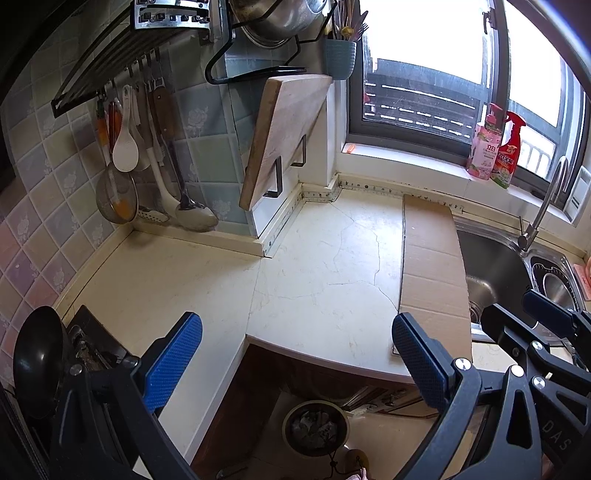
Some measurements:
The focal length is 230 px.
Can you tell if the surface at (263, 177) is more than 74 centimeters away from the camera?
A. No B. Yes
A. No
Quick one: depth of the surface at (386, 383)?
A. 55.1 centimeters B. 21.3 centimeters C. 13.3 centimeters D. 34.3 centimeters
D. 34.3 centimeters
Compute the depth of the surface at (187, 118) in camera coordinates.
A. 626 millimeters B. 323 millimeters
B. 323 millimeters
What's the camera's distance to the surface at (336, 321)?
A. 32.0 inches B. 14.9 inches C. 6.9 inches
B. 14.9 inches
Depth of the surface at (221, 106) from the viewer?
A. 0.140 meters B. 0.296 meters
B. 0.296 meters
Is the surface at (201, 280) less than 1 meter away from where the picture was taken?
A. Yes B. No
A. Yes
